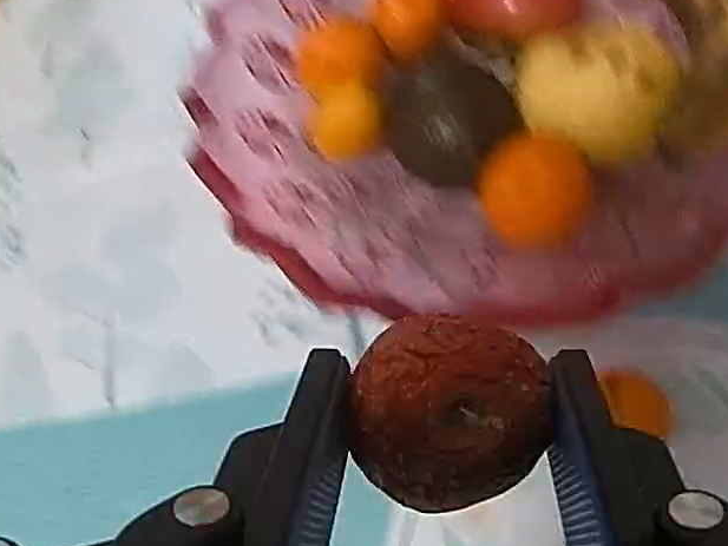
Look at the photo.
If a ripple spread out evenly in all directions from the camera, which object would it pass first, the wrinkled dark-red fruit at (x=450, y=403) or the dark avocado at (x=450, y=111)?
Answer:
The wrinkled dark-red fruit
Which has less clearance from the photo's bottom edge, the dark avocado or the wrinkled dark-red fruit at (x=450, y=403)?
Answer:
The wrinkled dark-red fruit
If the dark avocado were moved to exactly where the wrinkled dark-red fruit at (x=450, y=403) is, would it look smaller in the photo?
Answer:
No
